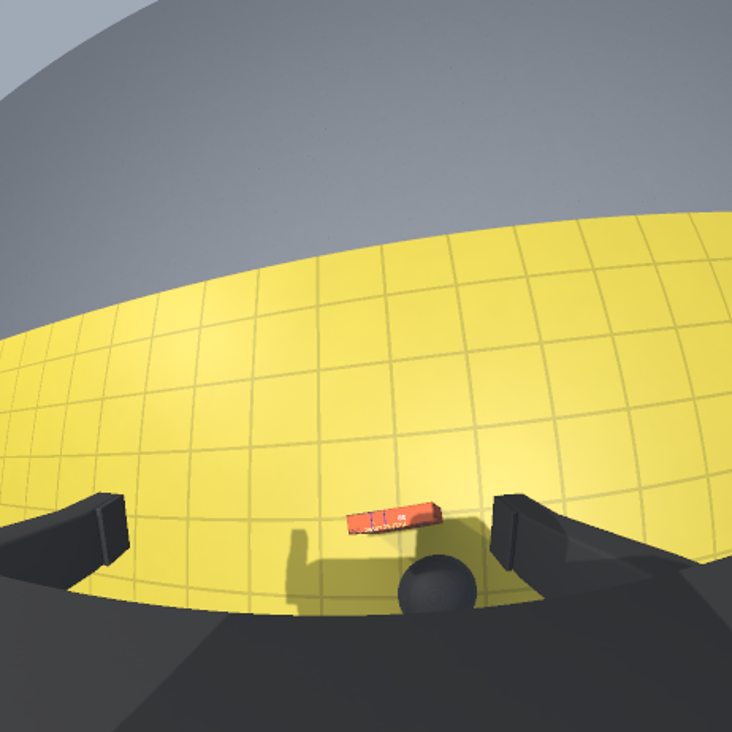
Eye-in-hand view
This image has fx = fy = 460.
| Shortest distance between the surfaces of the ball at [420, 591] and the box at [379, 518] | 20 millimetres |
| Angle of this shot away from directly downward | 24° |
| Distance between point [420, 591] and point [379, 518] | 56 millimetres |
